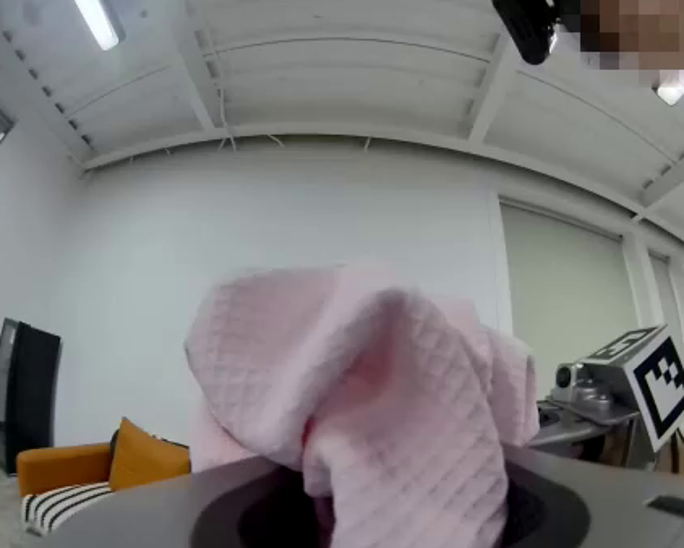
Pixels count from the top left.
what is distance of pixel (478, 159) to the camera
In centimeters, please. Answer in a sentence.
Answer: In this image, the depth of pixel (478, 159) is roughly 173.1 cm.
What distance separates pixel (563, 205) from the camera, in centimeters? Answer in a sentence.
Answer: In this image, the depth of pixel (563, 205) is roughly 153.2 cm.
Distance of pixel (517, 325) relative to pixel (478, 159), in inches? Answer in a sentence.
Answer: From pixel (478, 159) to pixel (517, 325) it is 51.8 in.
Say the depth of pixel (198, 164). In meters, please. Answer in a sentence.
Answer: Relative to the camera, pixel (198, 164) sits at a depth of 2.028 m.
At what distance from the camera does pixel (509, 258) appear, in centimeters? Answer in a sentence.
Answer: The camera sees pixel (509, 258) at a depth of 144.3 cm.
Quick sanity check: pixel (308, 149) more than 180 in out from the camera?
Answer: No
